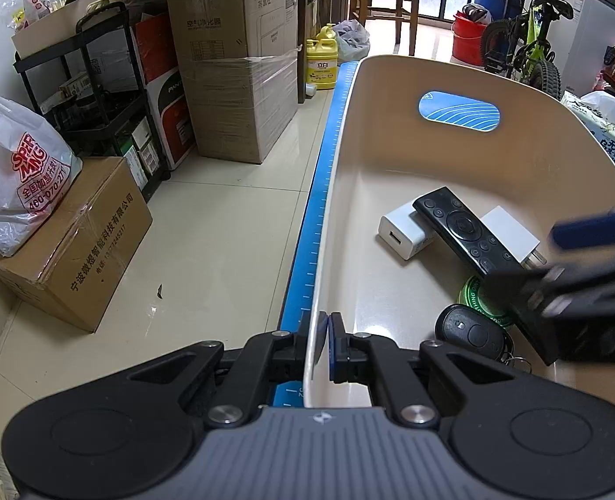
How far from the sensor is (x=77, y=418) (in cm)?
5.0

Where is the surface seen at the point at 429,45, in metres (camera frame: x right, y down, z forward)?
(0.875, -1.500, 1.942)

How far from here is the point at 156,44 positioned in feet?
2.338

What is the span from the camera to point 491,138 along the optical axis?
263mm

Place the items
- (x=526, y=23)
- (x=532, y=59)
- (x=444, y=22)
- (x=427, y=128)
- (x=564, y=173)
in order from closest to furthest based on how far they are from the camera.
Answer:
(x=564, y=173) < (x=427, y=128) < (x=532, y=59) < (x=526, y=23) < (x=444, y=22)

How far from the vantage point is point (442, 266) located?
23.7 centimetres

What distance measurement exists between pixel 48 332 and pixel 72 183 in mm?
397

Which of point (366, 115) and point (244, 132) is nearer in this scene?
point (366, 115)

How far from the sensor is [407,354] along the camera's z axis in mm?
84

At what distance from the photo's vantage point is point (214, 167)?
104.0 centimetres

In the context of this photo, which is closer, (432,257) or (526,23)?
(432,257)

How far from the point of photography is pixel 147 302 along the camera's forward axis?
0.732 m

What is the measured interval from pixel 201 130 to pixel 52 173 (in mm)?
520

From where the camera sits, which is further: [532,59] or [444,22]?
[444,22]

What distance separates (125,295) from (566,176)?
34.84 inches

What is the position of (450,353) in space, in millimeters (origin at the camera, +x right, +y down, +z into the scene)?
(37, 27, 77)

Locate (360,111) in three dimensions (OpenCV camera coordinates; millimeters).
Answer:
(41, -110, 241)

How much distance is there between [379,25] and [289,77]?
5.373 feet

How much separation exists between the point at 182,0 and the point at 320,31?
0.972 m

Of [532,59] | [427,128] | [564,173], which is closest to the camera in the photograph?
[564,173]

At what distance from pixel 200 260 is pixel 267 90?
539mm

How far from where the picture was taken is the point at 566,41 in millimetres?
870

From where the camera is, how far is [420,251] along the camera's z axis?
0.246 metres
